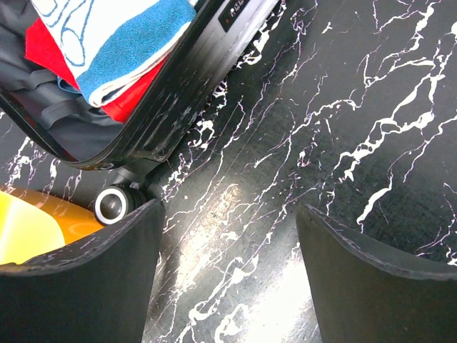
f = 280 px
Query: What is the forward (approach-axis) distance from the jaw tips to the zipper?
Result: 0.209 m
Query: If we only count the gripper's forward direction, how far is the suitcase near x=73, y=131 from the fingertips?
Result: 0.201 m
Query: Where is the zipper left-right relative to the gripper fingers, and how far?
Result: 0.030 m to the left
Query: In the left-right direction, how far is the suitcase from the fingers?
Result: 0.207 m to the left
